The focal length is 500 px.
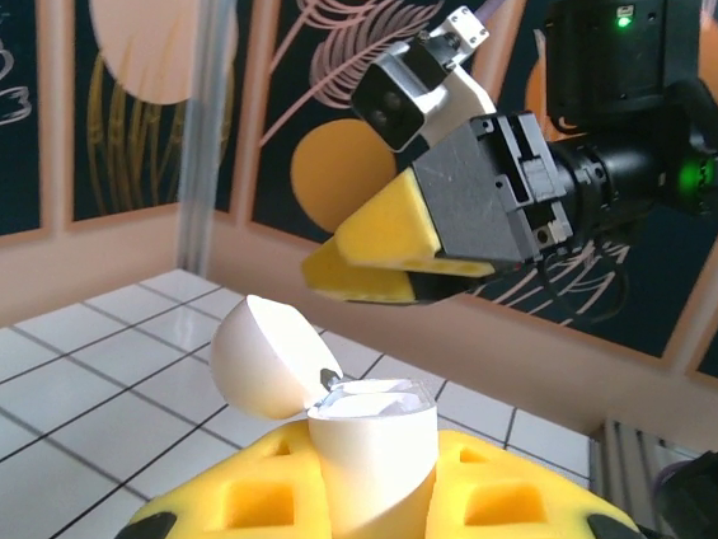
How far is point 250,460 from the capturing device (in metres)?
0.075

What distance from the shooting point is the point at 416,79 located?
250 mm

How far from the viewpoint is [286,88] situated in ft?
2.561

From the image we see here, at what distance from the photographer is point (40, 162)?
0.611 metres

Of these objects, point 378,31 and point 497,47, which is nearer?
point 497,47

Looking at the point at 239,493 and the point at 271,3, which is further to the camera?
the point at 271,3

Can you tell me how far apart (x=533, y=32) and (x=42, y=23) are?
0.580 metres

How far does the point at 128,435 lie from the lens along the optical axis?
0.494 meters

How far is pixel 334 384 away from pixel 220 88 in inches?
32.36

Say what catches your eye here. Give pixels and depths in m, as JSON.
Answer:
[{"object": "lid", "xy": [262, 356], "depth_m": 0.076}]

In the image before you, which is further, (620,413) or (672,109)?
(620,413)

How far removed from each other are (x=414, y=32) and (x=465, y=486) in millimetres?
713

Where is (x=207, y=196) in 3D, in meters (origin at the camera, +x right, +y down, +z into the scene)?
(-0.261, -0.126, 0.871)

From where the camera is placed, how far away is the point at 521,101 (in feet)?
2.165

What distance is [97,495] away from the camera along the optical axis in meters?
0.423

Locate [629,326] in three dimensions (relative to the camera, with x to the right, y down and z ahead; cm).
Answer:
(36.5, 7.6, 67.1)

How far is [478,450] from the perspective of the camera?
0.080 meters

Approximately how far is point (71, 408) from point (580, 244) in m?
0.505
